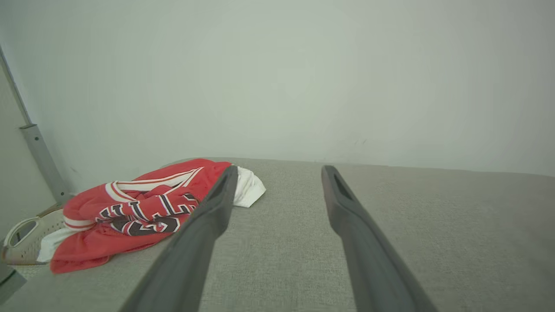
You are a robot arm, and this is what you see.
pixel (461,25) distance from viewpoint (millimeters): 503
sensor-to-pixel (420,213) distance (millimeters): 312
pixel (370,57) depth (from camera) (millimeters): 547
farthest of pixel (396,229) and pixel (99,40): pixel (99,40)
pixel (436,154) range from camera (millimeters): 628
